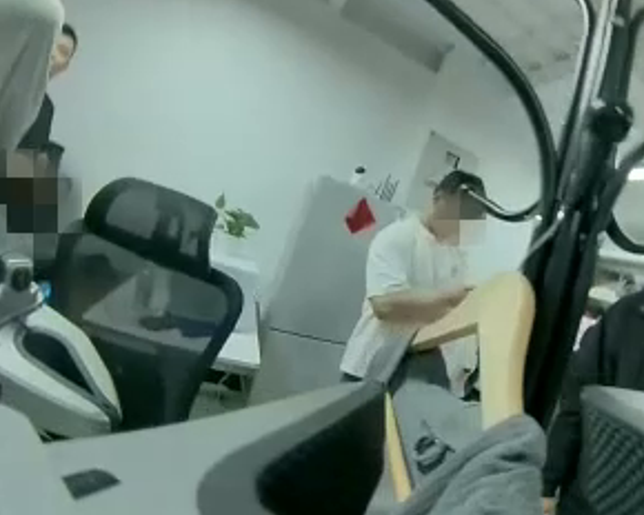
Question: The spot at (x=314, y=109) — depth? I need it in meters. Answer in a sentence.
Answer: The spot at (x=314, y=109) sits about 2.18 m away.

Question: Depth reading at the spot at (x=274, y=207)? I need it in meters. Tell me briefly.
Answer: Estimated at 2.25 m.

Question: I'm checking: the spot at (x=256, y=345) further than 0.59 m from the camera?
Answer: Yes.

